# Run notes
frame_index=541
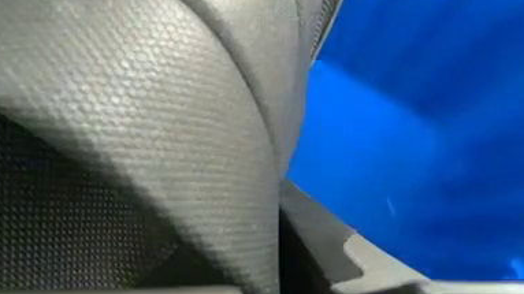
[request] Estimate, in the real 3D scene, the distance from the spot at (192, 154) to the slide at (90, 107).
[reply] 1.6 centimeters
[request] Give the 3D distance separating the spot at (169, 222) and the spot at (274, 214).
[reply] 2.7 centimeters
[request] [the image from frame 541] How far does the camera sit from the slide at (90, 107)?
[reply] 5.5 centimeters
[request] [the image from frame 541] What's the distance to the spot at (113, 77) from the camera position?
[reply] 5.9 centimeters
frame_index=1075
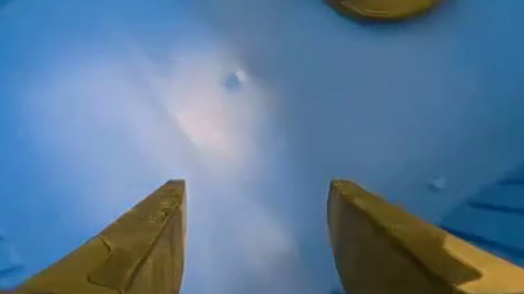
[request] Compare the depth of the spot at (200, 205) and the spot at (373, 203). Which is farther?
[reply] the spot at (200, 205)
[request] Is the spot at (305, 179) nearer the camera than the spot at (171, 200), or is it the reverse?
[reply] the spot at (171, 200)
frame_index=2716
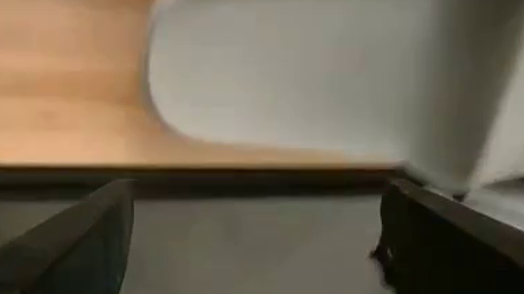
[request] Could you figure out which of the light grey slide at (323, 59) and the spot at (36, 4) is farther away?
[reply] the light grey slide at (323, 59)
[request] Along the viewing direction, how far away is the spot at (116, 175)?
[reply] 23.3 centimeters
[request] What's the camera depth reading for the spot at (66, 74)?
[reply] 20.8 centimeters
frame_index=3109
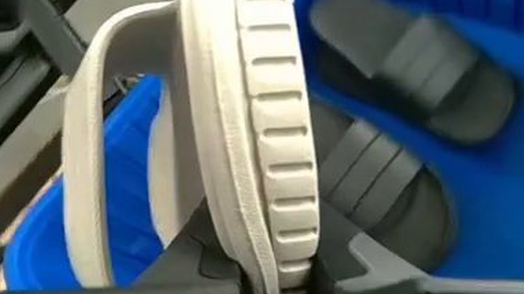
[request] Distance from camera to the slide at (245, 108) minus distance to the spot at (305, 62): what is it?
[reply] -49.2 centimeters
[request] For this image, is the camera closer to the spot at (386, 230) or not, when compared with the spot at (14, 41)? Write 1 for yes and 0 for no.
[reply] 1
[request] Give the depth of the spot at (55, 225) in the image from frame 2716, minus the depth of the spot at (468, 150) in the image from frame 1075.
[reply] -27.7 centimeters
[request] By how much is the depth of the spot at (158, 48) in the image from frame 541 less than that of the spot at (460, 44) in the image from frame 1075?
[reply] 29.7 centimeters
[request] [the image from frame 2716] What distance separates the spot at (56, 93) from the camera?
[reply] 21.1 centimeters
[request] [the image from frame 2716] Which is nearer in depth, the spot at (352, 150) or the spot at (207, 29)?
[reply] the spot at (207, 29)
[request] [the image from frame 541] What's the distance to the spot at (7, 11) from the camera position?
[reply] 5.8 centimeters
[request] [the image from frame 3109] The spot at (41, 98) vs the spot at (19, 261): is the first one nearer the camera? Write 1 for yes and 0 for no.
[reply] 0
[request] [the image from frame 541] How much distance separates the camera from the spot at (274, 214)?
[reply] 8.1 centimeters
